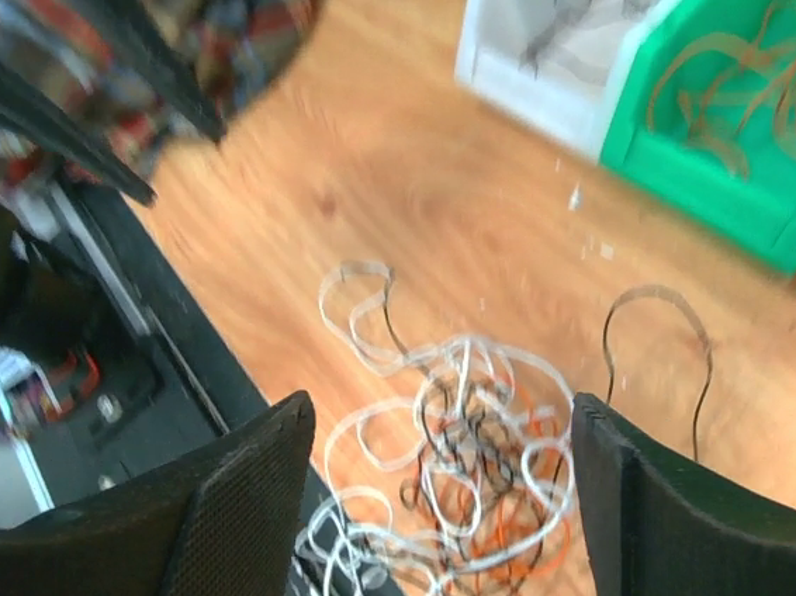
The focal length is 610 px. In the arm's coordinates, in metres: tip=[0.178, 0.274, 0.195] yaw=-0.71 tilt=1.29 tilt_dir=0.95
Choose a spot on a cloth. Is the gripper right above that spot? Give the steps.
Cloth: pixel (231, 33)
Where the gripper would land: (559, 503)
Offset right in the picture ≈ -0.225 m
Offset up in the picture ≈ 0.351 m
Picture right, in the arm's axes = (cos(yaw), sin(yaw)) = (cos(-0.71), sin(-0.71)) = (0.758, -0.652)
Picture up, in the arm's axes = (-sin(yaw), cos(yaw)) = (0.652, 0.758)
Move = offset right × picture right + offset up × picture up = -0.225 × (0.758, -0.652) + 0.351 × (0.652, 0.758) = (0.058, 0.413) m
Target = tip + move = (0.178, 0.274) + (0.058, 0.413) = (0.236, 0.687) m
Length of the move = √(0.058² + 0.413²) = 0.417 m
Lined up (within 0.02 m)? 0.417 ≥ 0.02, so no
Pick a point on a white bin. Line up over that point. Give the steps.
White bin: pixel (554, 86)
Where the gripper would land: (559, 503)
Offset right in the picture ≈ 0.018 m
Offset up in the picture ≈ 0.226 m
Picture right, in the arm's axes = (cos(yaw), sin(yaw)) = (cos(-0.71), sin(-0.71)) = (0.758, -0.652)
Picture up, in the arm's axes = (-sin(yaw), cos(yaw)) = (0.652, 0.758)
Move = offset right × picture right + offset up × picture up = 0.018 × (0.758, -0.652) + 0.226 × (0.652, 0.758) = (0.161, 0.160) m
Target = tip + move = (0.178, 0.274) + (0.161, 0.160) = (0.339, 0.434) m
Length of the move = √(0.161² + 0.160²) = 0.227 m
Lined up to begin with (within 0.02 m)? 0.227 ≥ 0.02, so no
